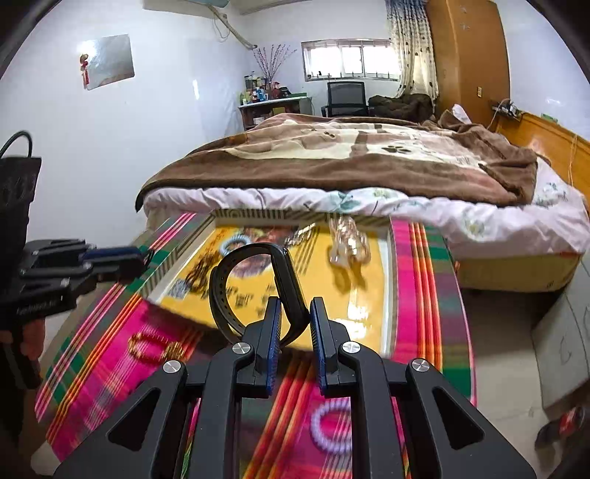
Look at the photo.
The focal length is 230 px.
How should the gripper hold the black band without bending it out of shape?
Pinch it lightly by its rim, using just enough force to keep it from slipping.
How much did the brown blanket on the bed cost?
Can't tell from the photo.
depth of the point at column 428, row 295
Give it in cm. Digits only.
24.7
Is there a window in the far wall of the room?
Yes, there is a window in the far wall.
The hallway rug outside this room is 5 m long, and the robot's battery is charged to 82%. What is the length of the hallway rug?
The hallway rug is 5 m long.
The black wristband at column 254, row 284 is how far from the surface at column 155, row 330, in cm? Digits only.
15.6
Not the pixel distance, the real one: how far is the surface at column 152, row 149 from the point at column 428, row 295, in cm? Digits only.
176.9
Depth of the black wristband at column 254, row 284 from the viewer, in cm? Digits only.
29.8
